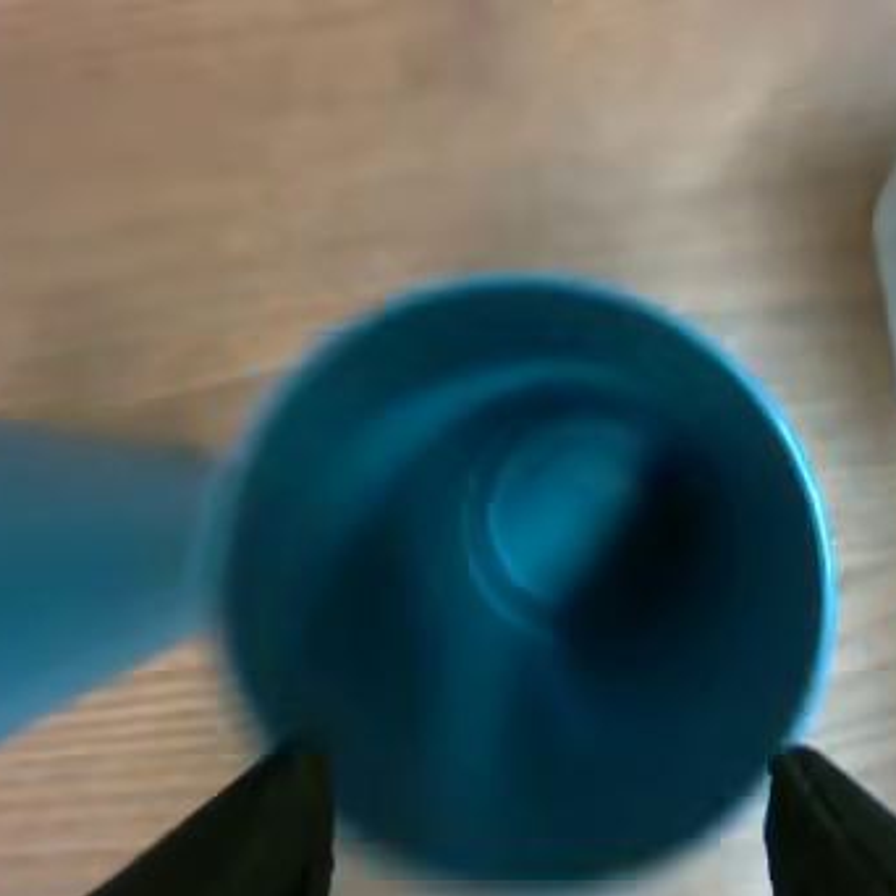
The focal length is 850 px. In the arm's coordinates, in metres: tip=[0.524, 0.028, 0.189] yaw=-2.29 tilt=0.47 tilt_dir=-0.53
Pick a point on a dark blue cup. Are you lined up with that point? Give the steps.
Dark blue cup: pixel (520, 551)
Where the gripper would land: (606, 582)
Error right in the image ≈ -0.028 m
Error up in the image ≈ 0.009 m
Image right, in the arm's axes = (cos(yaw), sin(yaw)) = (cos(-2.29), sin(-2.29)) = (-0.659, -0.752)
Image up, in the arm's axes = (-sin(yaw), cos(yaw)) = (0.752, -0.659)
Move = error right × image right + error up × image up = -0.028 × (-0.659, -0.752) + 0.009 × (0.752, -0.659) = (0.025, 0.015) m
New position = tip + move = (0.524, 0.028) + (0.025, 0.015) = (0.549, 0.043) m
Length of the move = √(0.025² + 0.015²) = 0.029 m
Lined up (within 0.02 m)? 0.029 ≥ 0.02, so no
